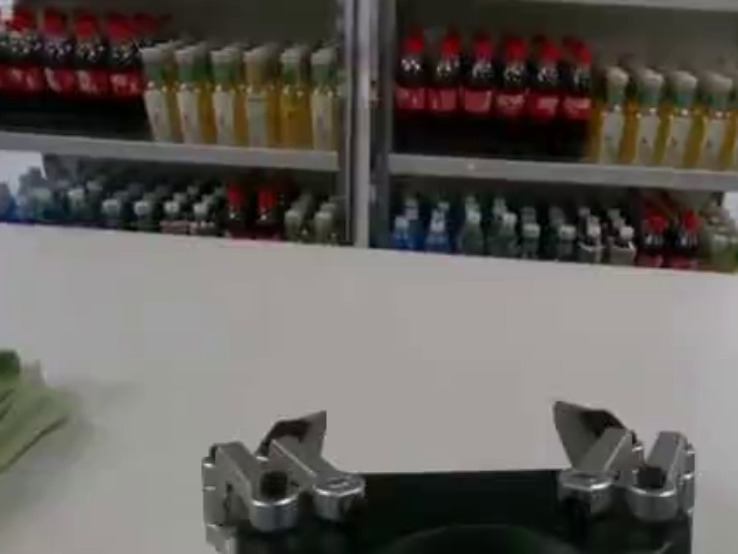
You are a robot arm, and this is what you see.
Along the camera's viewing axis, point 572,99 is 119.6 cm out.
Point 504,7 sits 138.7 cm from the camera.
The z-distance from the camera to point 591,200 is 145.7 cm.
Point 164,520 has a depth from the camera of 28.8 cm.
